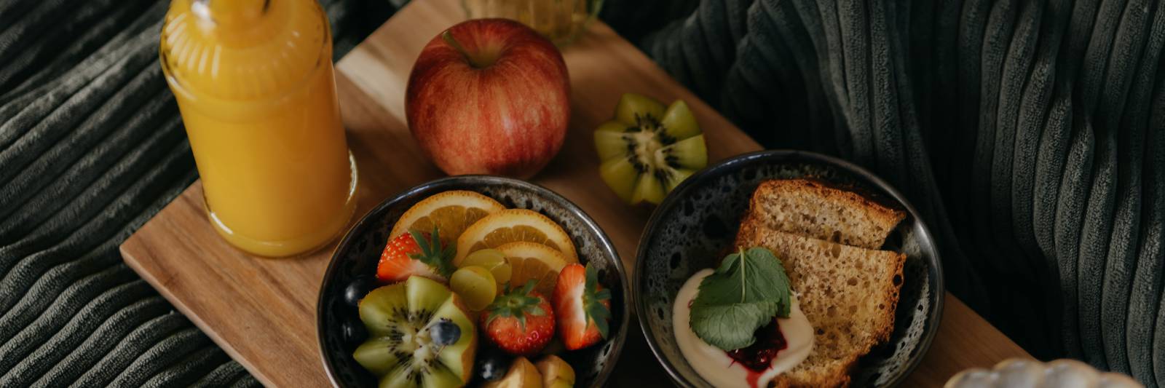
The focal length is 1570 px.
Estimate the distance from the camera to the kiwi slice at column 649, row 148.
Roughly 80.4 cm
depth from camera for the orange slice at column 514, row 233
Roughly 75.1 cm
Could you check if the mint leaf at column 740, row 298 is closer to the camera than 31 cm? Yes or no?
No
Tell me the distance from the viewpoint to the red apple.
Roughly 76.3 cm
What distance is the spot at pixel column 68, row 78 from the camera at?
Roughly 89.7 cm
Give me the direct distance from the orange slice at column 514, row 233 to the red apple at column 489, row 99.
Roughly 6.7 cm
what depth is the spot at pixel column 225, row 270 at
Roughly 78.8 cm
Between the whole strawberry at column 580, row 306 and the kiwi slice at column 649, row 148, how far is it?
Roughly 12.6 cm
